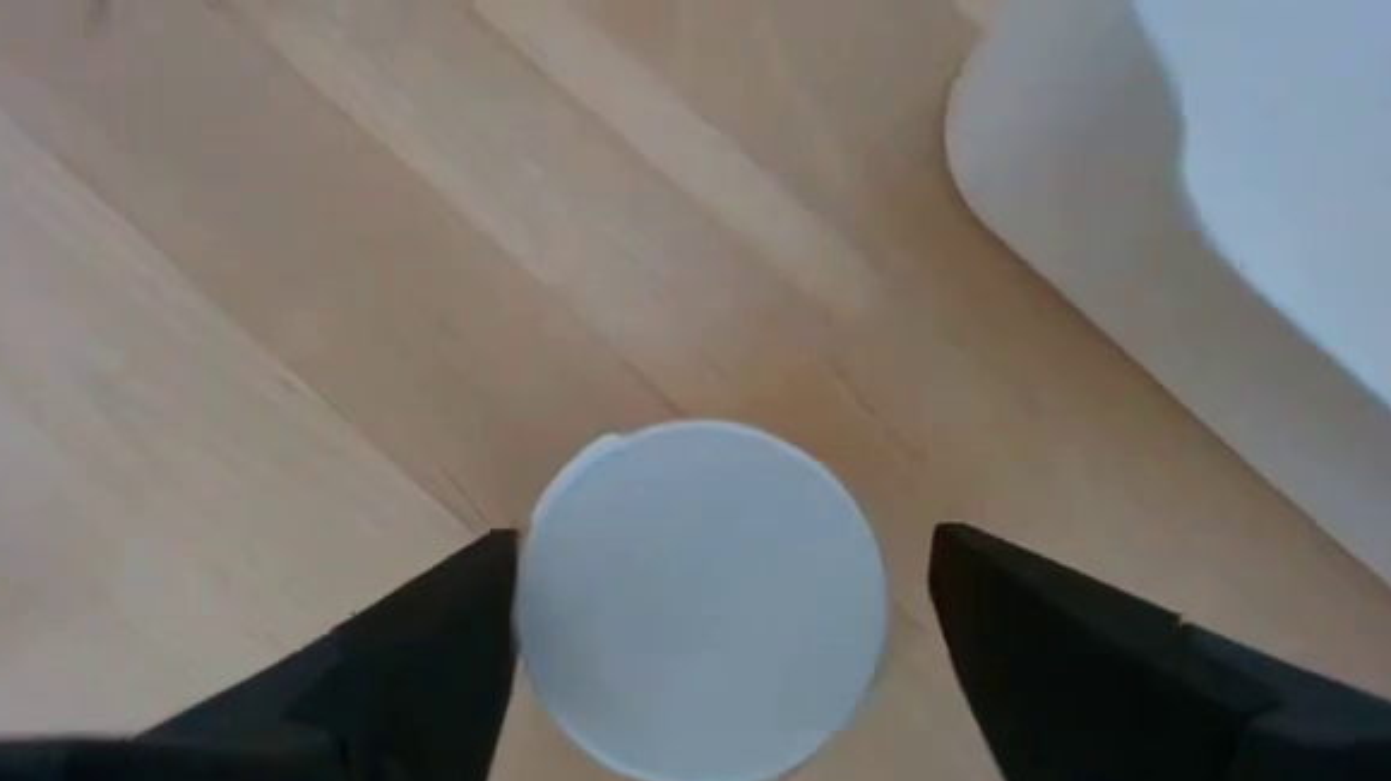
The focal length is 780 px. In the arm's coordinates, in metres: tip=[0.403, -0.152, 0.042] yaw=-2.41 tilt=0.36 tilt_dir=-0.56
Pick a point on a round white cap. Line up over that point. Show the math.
Round white cap: at (702, 604)
Going straight down, the gripper lands at: (730, 562)
Gap right in the picture: about -0.003 m
Gap up in the picture: about -0.002 m
Picture right, in the arm's axes = (cos(yaw), sin(yaw)) = (cos(-2.41), sin(-2.41)) = (-0.744, -0.668)
Picture up, in the arm's axes = (-sin(yaw), cos(yaw)) = (0.668, -0.744)
Move = gap right * picture right + gap up * picture up = -0.003 * (-0.744, -0.668) + (-0.002) * (0.668, -0.744) = (0.001, 0.003) m
Target = tip + move = (0.403, -0.152) + (0.001, 0.003) = (0.404, -0.149) m
Distance to move = sqrt(0.001^2 + 0.003^2) = 0.003 m
Lined up to begin with (within 0.02 m)? 0.003 < 0.02, so yes
